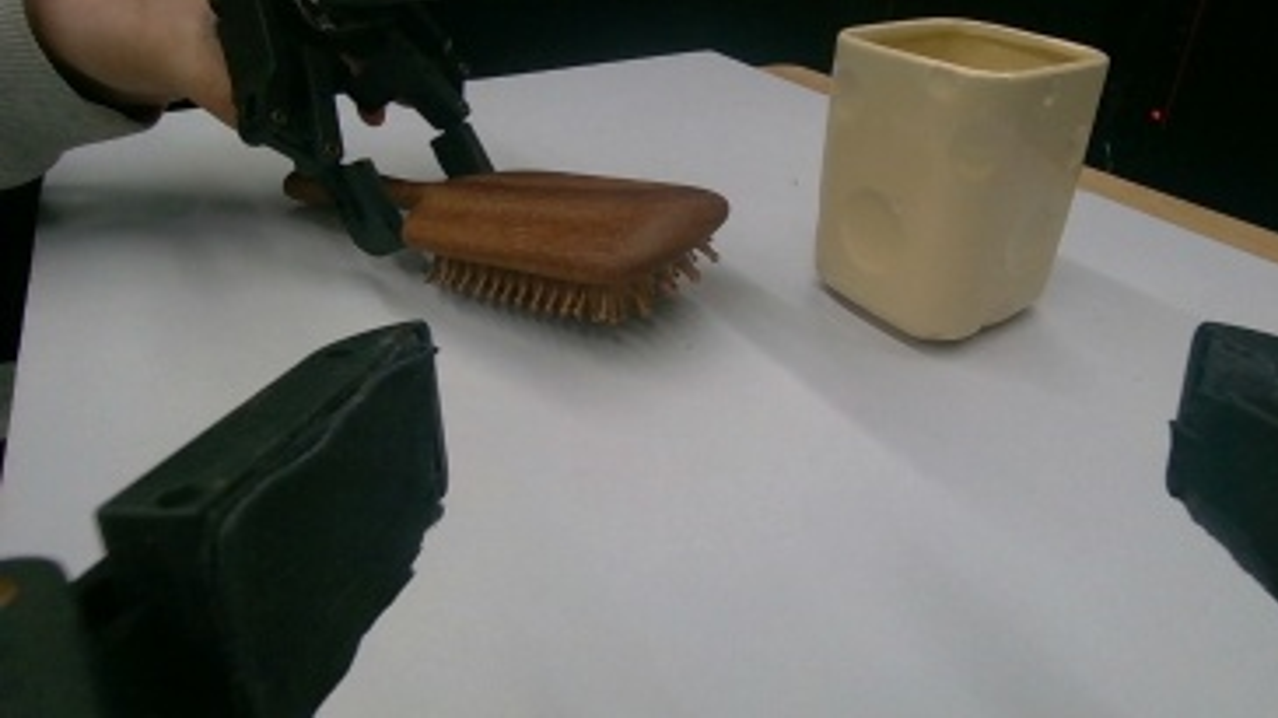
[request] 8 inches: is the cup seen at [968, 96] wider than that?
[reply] no
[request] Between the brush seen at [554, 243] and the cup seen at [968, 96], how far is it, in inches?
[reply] 5.9 inches
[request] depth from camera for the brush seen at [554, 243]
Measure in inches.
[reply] 10.8 inches
